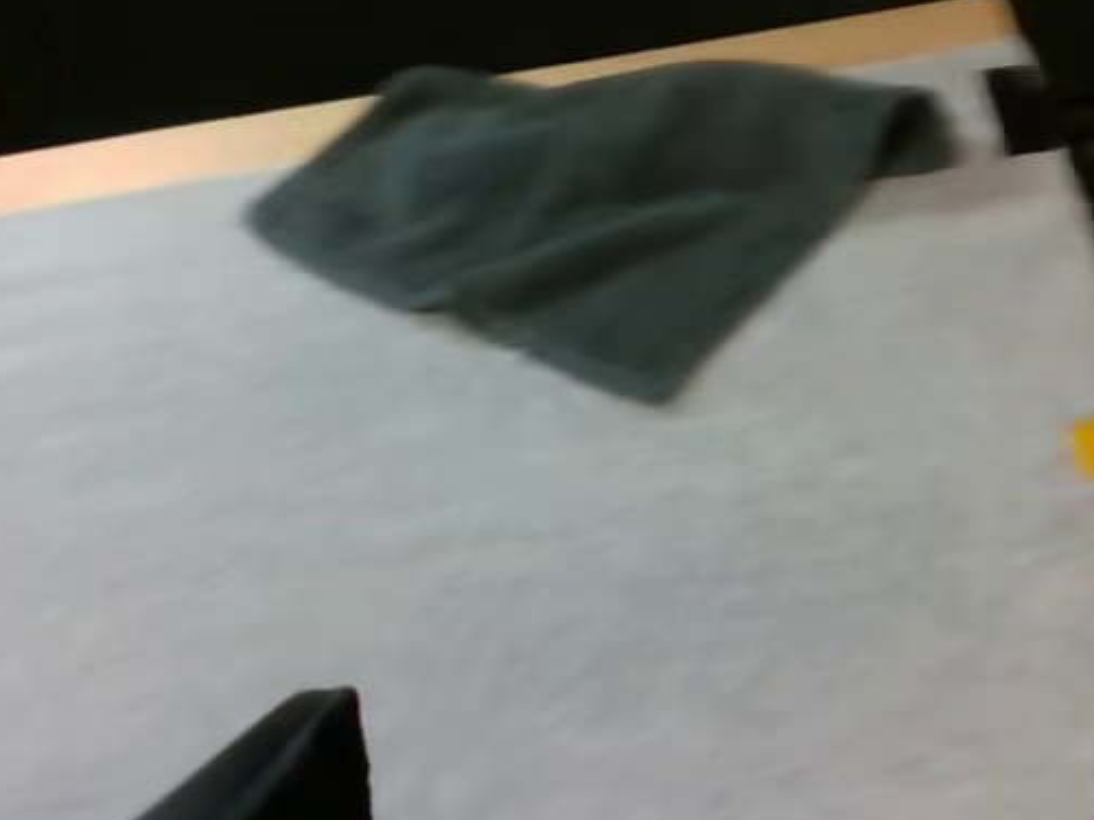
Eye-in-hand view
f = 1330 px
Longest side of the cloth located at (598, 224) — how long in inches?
~11.8 inches
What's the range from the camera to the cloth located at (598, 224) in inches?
~26.5 inches
